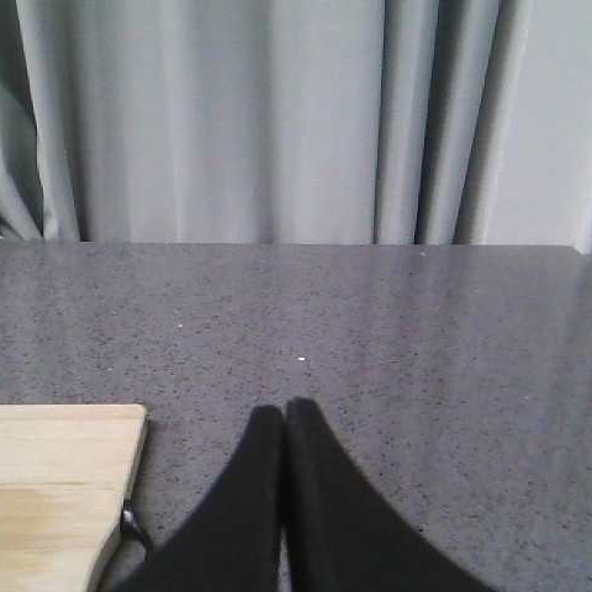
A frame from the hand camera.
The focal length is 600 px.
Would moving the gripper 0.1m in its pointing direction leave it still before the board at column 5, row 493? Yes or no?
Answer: Yes.
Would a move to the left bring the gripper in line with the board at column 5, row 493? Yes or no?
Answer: Yes.
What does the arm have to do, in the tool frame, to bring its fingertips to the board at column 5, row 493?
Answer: Left: 0.154m, down: 0.158m, forward: 0.180m.
